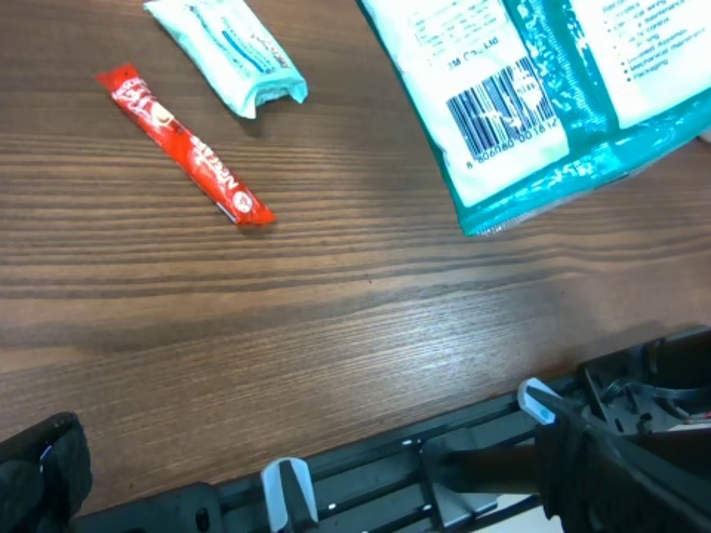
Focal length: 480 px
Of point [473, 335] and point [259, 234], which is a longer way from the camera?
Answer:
Point [473, 335]
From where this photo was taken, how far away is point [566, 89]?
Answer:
19.7 cm
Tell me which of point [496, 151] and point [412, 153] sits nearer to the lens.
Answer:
Point [496, 151]
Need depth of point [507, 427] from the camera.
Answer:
35.1 cm
